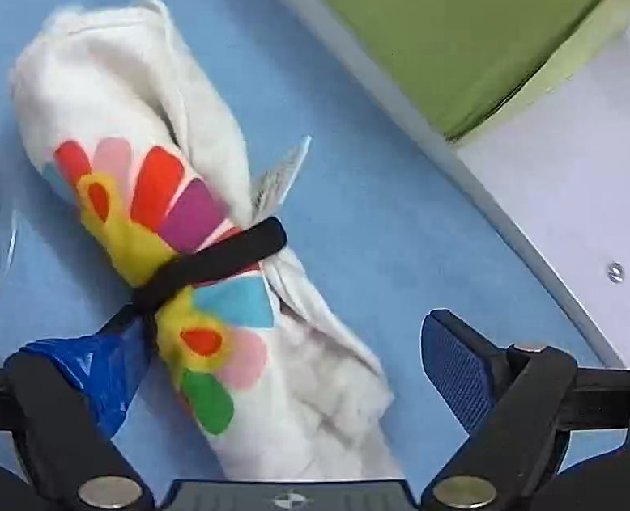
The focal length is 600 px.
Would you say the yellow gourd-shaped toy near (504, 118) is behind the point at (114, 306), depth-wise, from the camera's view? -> I don't see any yellow gourd-shaped toy in this image.
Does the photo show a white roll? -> Yes
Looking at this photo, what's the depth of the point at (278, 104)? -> Approximately 207 millimetres.
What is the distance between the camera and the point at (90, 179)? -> 138 millimetres from the camera.
